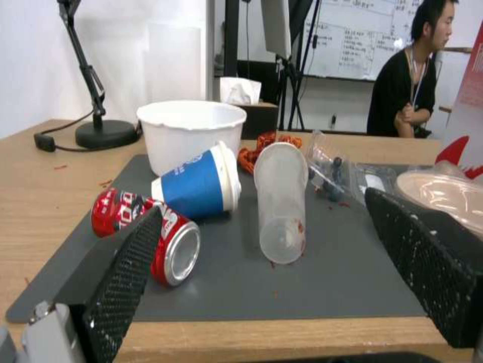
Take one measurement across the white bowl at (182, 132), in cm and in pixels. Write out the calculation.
True span ≈ 21.4 cm
Edges: (145, 142), (246, 116)
Span in pixels = sqrt((246 - 145)^2 + (142 - 116)^2) = 104 px
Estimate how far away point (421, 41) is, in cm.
168.9
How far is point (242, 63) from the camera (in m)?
2.623
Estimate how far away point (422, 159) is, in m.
0.720
